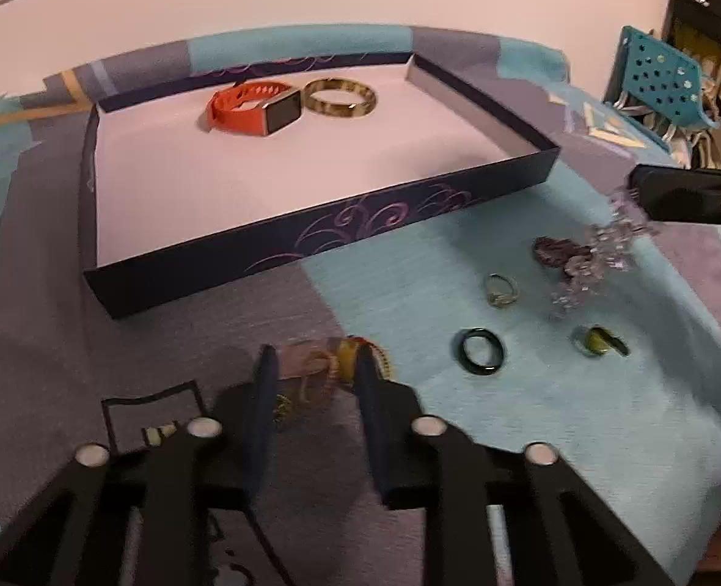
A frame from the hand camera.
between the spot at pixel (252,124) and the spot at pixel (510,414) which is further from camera the spot at pixel (252,124)
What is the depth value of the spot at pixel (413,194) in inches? 7.1 inches
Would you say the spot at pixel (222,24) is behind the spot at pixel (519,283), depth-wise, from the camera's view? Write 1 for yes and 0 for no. 1
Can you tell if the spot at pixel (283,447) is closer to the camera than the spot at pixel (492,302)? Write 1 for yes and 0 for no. 1
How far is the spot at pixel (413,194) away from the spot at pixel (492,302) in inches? 2.6 inches
